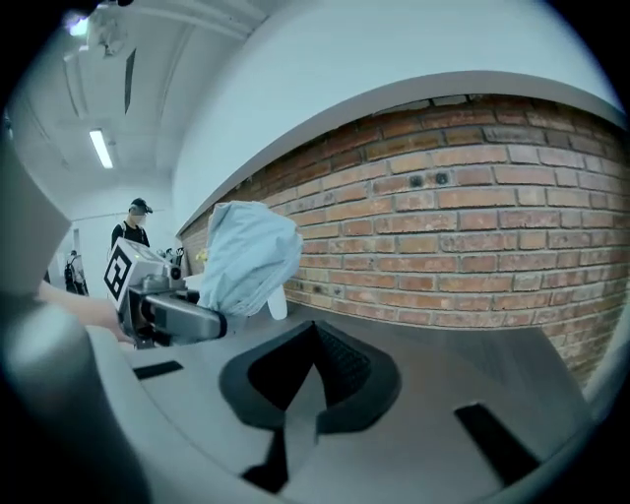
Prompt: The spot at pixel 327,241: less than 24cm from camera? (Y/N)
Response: N.

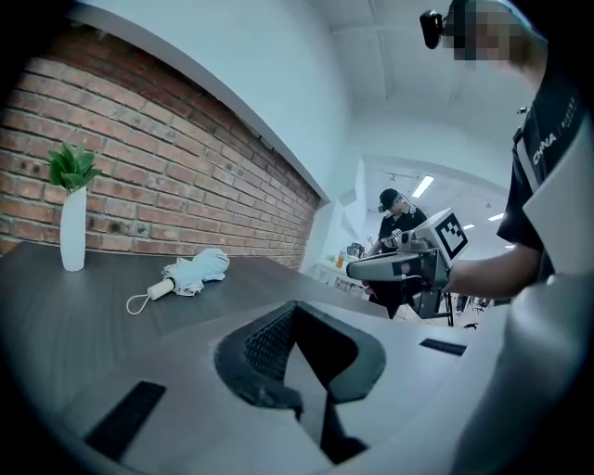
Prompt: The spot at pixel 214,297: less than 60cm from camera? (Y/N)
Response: Y.

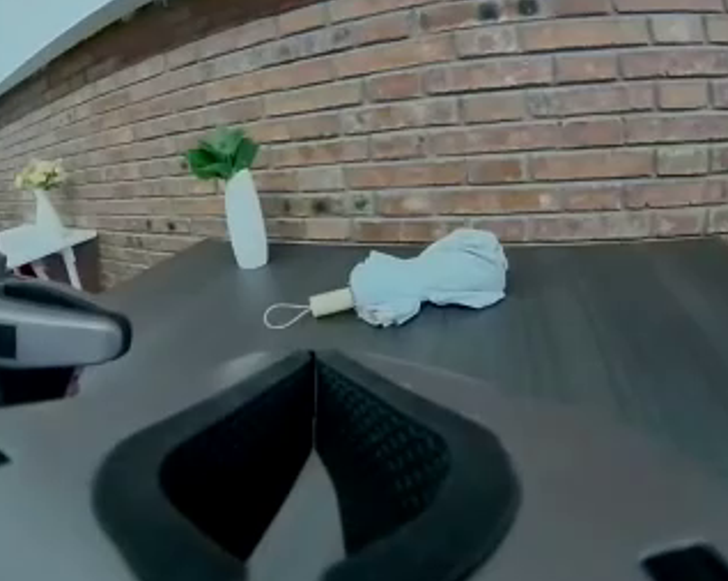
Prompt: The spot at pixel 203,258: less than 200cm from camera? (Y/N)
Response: Y.

